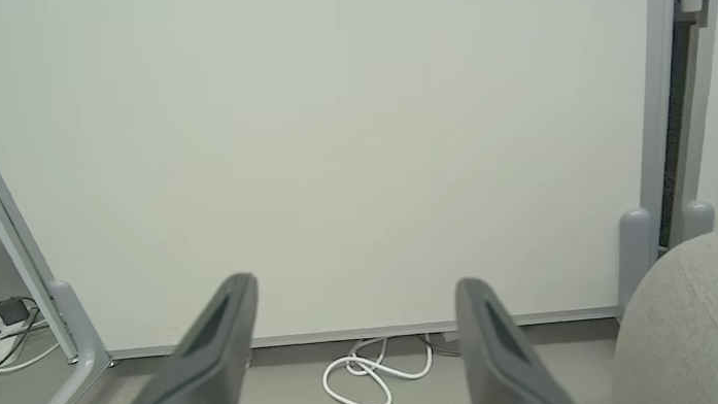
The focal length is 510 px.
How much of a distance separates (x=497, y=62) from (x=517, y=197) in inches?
7.37

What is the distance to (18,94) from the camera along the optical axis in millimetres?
767

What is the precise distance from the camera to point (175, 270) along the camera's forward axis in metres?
0.856

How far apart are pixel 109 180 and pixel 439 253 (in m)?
0.529

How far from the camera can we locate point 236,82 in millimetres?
715

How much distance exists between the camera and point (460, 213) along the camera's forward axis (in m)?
0.745

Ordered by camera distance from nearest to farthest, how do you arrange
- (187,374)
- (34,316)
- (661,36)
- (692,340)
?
(187,374)
(692,340)
(661,36)
(34,316)

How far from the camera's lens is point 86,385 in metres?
0.887

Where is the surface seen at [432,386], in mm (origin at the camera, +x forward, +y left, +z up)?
(795, -118, -302)

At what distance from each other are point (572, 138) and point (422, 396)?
0.445m

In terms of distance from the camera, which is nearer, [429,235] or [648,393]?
[648,393]

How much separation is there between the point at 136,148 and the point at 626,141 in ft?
2.281

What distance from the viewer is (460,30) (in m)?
0.651

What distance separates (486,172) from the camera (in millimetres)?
715

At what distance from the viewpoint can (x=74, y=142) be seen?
0.786 meters

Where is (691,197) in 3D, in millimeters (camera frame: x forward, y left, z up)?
(689, -455, 7)

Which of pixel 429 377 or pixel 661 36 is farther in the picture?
pixel 429 377

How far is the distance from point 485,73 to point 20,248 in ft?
3.144

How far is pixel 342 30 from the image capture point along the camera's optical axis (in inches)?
26.41

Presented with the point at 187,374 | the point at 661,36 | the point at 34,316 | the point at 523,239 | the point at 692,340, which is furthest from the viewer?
the point at 34,316

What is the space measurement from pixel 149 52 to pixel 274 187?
246 millimetres

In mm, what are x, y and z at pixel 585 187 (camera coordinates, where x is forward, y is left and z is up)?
(704, -312, 20)

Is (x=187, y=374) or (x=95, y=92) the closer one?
(x=187, y=374)
